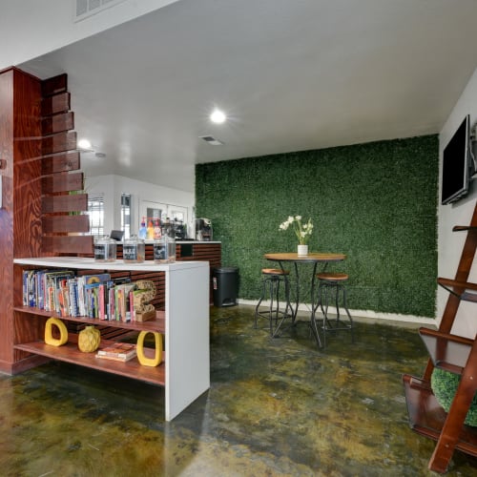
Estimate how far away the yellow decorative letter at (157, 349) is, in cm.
204.7
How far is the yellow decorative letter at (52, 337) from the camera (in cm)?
248.0
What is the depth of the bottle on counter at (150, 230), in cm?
421.9
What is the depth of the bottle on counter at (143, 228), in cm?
384.1
